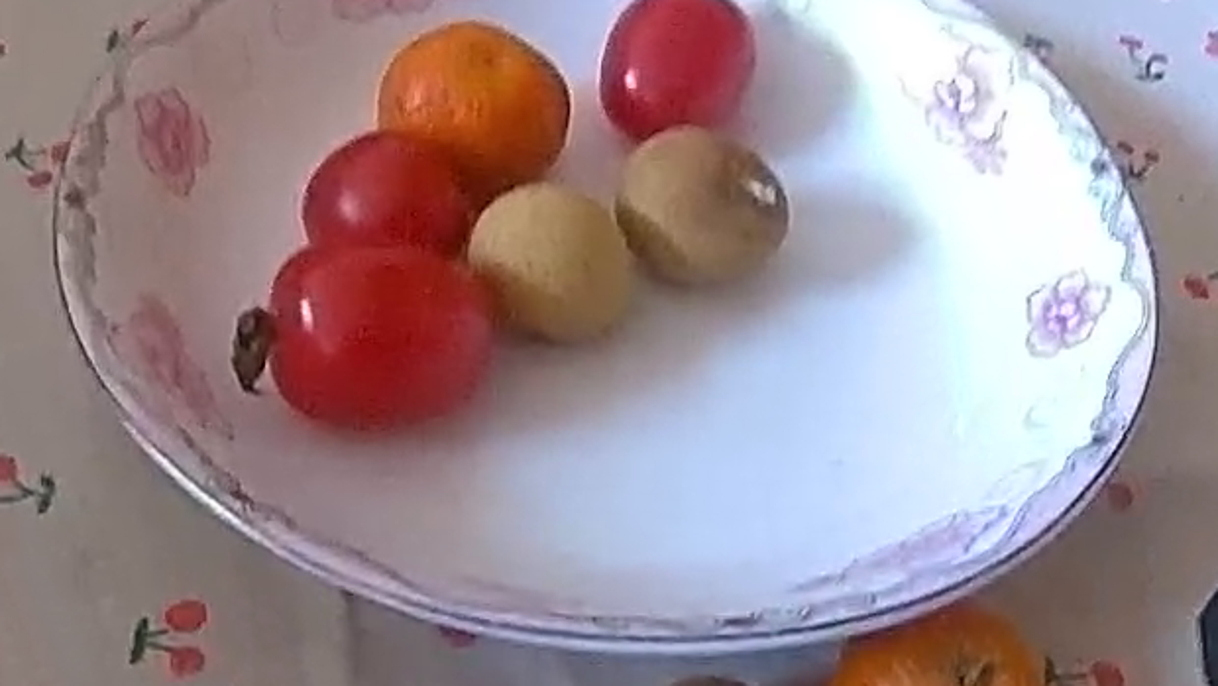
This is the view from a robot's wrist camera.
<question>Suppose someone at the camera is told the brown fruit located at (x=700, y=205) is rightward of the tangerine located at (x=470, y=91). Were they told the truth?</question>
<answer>yes</answer>
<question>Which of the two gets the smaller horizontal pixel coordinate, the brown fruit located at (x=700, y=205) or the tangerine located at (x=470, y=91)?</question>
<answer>the tangerine</answer>
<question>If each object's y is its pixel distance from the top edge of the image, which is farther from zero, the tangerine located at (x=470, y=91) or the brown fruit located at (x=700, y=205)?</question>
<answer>the brown fruit</answer>
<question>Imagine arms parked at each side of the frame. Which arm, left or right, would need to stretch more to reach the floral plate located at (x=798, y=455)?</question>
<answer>left</answer>
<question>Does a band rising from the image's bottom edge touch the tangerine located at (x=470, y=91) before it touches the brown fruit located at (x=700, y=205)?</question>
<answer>no</answer>
